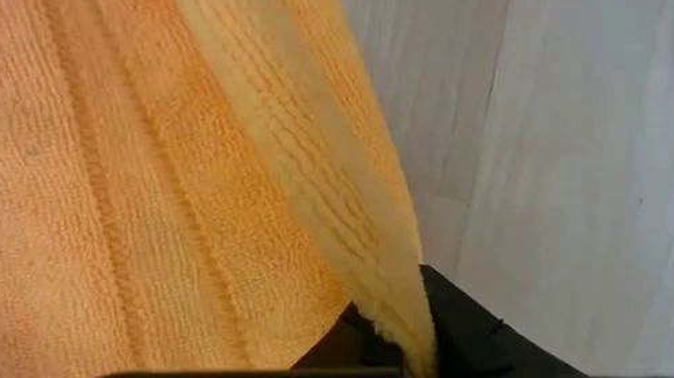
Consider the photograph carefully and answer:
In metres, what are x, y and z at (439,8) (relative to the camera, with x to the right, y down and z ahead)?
(0.032, -0.056, 0.139)

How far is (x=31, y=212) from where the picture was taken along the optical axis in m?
0.129

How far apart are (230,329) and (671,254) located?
14.9 cm

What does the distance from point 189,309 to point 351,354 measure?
7.9cm

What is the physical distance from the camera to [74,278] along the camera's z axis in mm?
128

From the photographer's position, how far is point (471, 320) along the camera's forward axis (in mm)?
72

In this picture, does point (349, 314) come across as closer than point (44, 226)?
Yes

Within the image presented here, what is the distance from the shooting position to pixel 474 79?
5.52 inches

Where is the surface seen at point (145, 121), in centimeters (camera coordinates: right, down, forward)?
(-5.5, -1.9, 13.1)

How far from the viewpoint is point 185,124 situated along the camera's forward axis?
0.129 m

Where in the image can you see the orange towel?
(388, 291)

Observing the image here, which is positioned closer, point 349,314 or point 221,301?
point 349,314

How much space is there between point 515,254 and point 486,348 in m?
0.087

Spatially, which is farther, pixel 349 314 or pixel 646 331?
pixel 646 331

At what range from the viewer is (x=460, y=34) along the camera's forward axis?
0.458 feet

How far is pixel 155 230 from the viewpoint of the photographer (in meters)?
0.129

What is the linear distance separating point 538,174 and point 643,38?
5.8 cm

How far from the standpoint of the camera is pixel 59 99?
132mm
